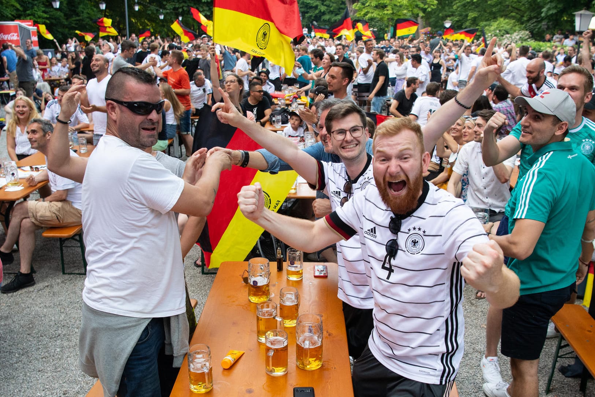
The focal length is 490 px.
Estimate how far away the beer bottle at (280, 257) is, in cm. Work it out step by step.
Opposite edges: (278, 246), (280, 271)
Real size ~ 17.2 cm
Apparent size = sqrt((280 - 278)**2 + (271 - 246)**2) = 25 px
Depth = focal length * real size / apparent size = 490 * 17.2 / 25 = 337.1 cm
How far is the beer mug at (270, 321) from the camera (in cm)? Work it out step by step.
Opposite edges: (263, 301), (264, 343)
Real size ~ 21.6 cm
Apparent size = sqrt((264 - 263)**2 + (343 - 301)**2) = 42 px
Depth = focal length * real size / apparent size = 490 * 21.6 / 42 = 252.0 cm
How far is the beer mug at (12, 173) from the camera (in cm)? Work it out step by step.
Opposite edges: (9, 160), (12, 186)
Real size ~ 30.0 cm
Apparent size = sqrt((12 - 9)**2 + (186 - 160)**2) = 26 px
Depth = focal length * real size / apparent size = 490 * 30.0 / 26 = 565.4 cm
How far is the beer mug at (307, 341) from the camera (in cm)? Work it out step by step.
Opposite edges: (309, 313), (309, 370)
Real size ~ 26.6 cm
Apparent size = 370 - 313 = 57 px
Depth = focal length * real size / apparent size = 490 * 26.6 / 57 = 228.7 cm
